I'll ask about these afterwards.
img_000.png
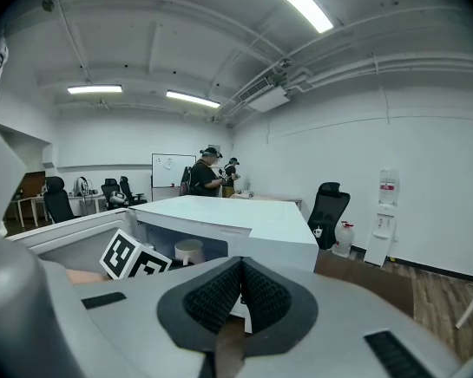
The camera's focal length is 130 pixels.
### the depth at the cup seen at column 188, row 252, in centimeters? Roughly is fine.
31

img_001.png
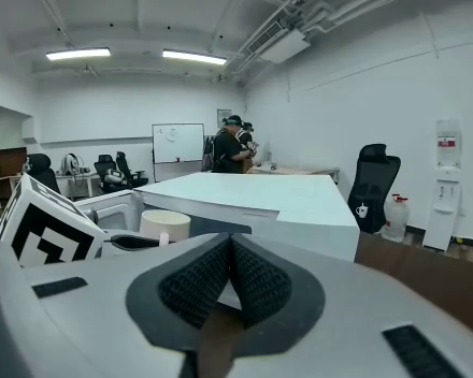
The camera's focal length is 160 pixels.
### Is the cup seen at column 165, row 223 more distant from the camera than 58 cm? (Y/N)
N

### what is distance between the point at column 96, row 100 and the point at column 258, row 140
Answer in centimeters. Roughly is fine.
414

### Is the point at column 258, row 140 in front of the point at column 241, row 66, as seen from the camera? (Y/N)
N

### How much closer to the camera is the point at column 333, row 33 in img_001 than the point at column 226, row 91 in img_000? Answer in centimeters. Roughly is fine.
140

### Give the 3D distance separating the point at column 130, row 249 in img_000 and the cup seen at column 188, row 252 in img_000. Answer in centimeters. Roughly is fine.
18

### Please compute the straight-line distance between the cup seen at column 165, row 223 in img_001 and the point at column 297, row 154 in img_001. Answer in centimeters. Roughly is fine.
309

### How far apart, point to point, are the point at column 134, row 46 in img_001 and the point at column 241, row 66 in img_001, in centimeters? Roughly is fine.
236

